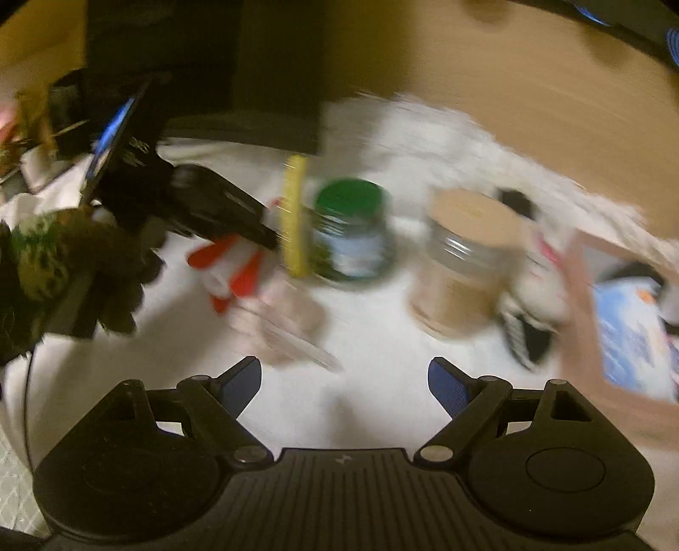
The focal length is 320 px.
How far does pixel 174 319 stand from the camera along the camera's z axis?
26.6 centimetres

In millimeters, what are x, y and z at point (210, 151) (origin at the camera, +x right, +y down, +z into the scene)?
(-212, -215, 430)

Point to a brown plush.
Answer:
[63,263]

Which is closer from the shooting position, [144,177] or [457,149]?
[144,177]

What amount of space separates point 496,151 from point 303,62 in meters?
0.23

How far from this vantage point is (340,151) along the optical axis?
0.37 meters

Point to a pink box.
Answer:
(611, 402)

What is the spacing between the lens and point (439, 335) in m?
0.25

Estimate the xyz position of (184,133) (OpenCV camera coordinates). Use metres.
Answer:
(-0.255, -0.246, 0.408)

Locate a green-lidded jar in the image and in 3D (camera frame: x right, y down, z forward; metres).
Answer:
(352, 229), at (0.005, -0.048, 0.251)

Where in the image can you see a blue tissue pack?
[627, 334]

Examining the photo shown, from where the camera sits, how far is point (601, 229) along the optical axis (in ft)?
0.93

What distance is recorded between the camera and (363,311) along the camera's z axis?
0.28 m

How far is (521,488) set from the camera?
0.143 feet

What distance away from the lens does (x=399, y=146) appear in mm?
342

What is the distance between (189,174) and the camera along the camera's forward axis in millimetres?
183

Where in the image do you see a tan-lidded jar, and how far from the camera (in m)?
(462, 258), 0.198 m

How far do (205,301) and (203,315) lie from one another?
0.65 inches

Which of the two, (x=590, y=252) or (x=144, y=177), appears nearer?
(x=144, y=177)

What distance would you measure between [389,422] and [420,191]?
250mm

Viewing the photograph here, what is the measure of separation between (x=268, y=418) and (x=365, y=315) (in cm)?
12.0

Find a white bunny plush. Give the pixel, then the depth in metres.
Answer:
(539, 288), 0.221 metres

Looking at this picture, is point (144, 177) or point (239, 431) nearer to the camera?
point (239, 431)
